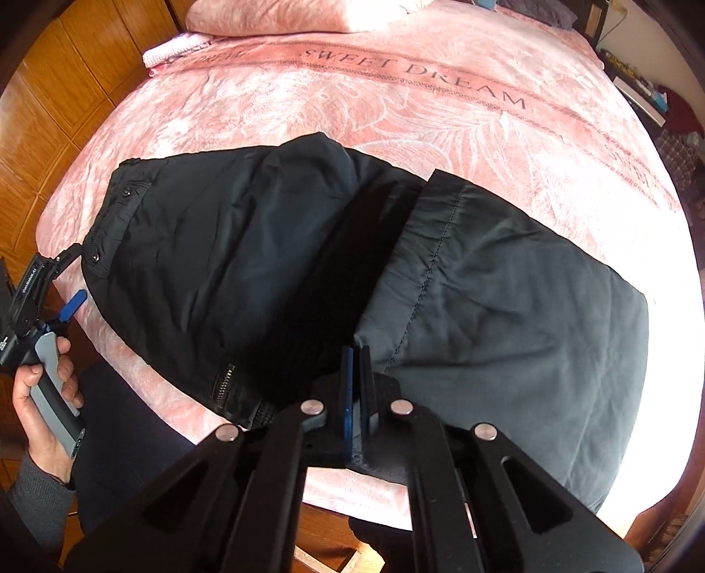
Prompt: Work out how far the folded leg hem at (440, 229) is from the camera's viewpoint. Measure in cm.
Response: Approximately 15.3 centimetres.

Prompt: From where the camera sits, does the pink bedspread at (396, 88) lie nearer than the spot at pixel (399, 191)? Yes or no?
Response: No

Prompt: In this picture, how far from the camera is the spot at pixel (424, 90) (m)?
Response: Somewhere near 0.310 metres.

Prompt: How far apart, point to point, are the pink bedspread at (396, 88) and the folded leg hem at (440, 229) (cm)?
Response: Estimated: 30.5 centimetres.

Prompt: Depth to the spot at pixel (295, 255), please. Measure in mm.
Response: Maybe 192 millimetres.

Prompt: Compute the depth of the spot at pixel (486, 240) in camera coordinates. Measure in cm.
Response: 15.0 centimetres or so.

